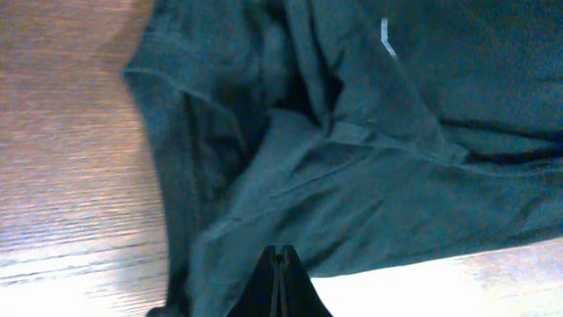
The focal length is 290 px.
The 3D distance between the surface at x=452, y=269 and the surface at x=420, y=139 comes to 11 cm.
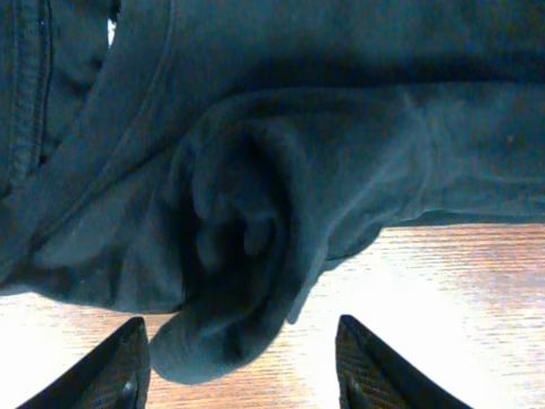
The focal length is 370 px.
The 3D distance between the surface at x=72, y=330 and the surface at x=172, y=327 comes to 4 cm.
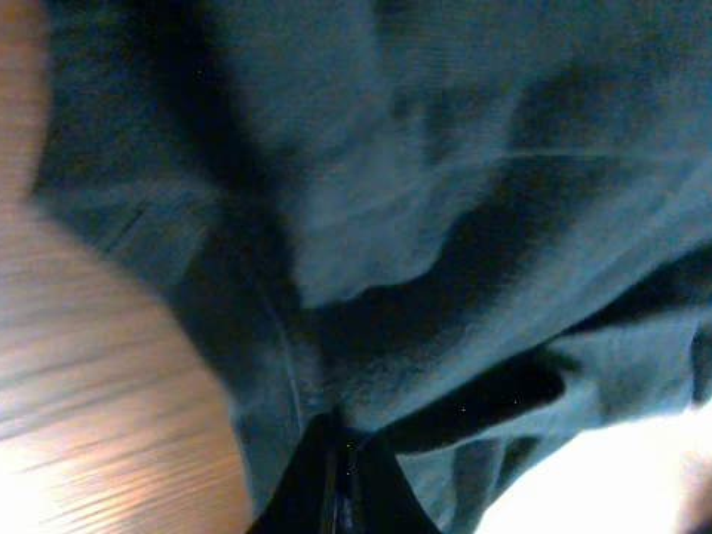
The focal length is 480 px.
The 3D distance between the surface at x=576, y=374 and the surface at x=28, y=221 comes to 17 cm.
